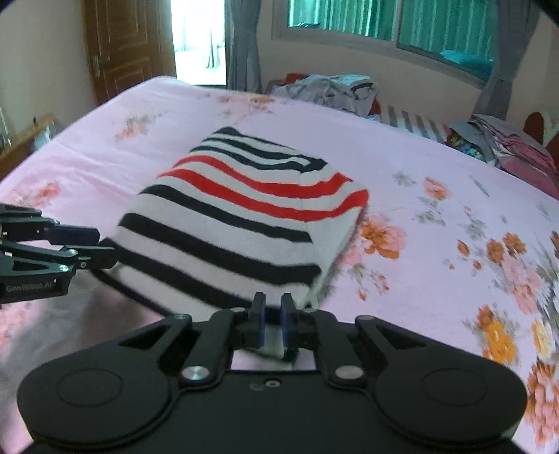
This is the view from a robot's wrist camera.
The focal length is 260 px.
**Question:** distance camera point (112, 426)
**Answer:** ~0.1 feet

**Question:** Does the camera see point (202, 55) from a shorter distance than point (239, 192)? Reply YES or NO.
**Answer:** NO

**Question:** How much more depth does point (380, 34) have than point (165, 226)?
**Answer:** ~3.6 feet

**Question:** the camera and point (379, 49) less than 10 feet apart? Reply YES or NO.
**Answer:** YES

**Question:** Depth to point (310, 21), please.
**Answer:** ~4.8 feet

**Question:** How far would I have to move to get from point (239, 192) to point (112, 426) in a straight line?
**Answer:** ~0.8 feet

